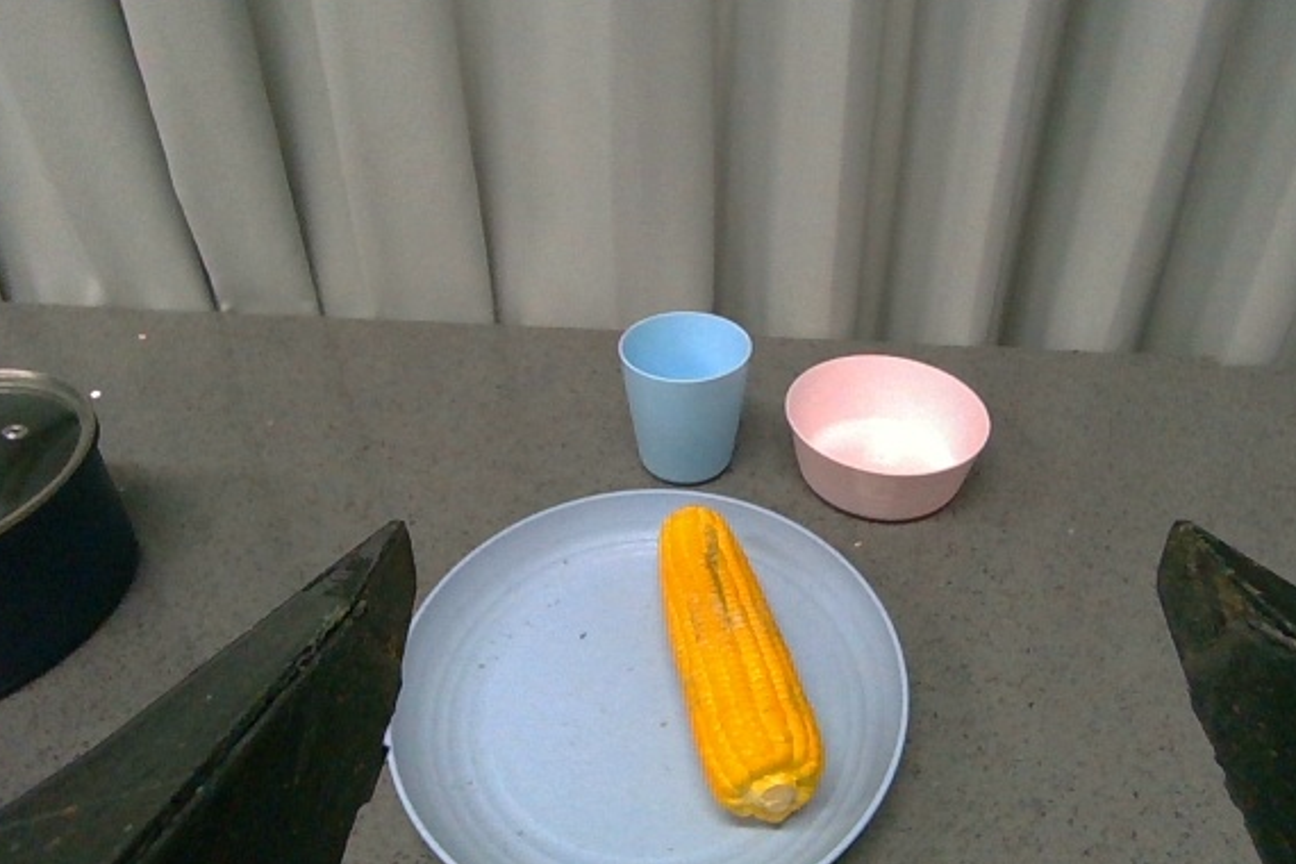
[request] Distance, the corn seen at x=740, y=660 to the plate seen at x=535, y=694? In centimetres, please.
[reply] 10.6
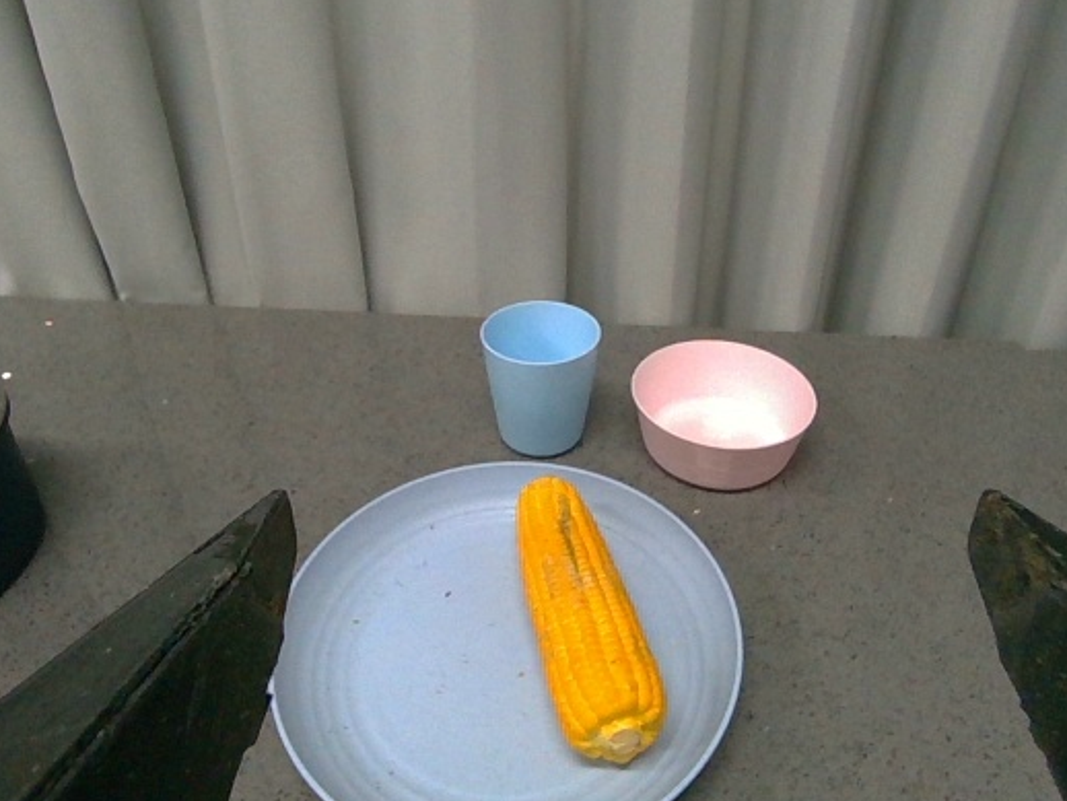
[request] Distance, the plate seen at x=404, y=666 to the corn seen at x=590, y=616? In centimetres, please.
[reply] 10.3
